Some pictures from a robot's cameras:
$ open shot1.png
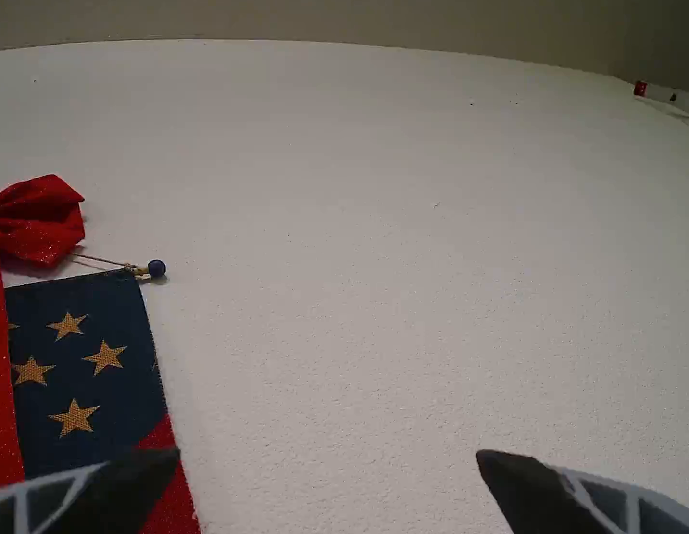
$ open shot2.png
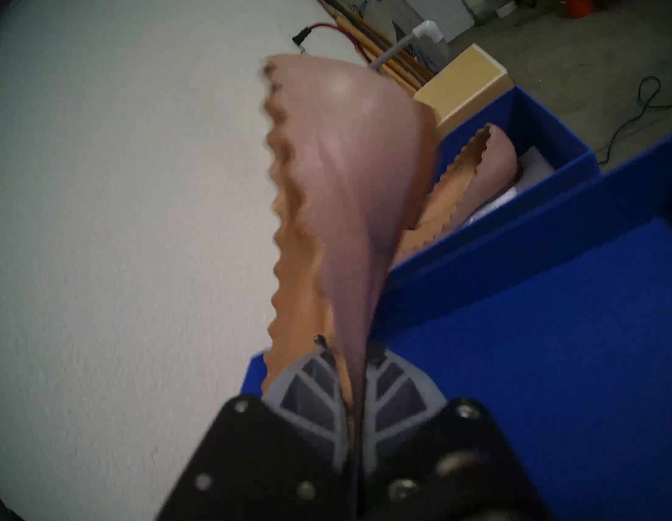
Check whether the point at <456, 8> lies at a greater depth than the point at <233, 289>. Yep
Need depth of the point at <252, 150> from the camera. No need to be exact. About 0.47 m
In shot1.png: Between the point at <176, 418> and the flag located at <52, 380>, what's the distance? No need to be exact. About 0.11 m
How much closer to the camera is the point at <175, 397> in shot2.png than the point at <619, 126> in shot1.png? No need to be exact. 1.27 m
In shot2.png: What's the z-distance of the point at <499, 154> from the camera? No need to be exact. About 0.31 m
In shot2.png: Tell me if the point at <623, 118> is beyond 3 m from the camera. Nope
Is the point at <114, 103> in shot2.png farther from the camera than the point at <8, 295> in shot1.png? Nope
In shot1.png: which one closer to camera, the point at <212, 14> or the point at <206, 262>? The point at <206, 262>
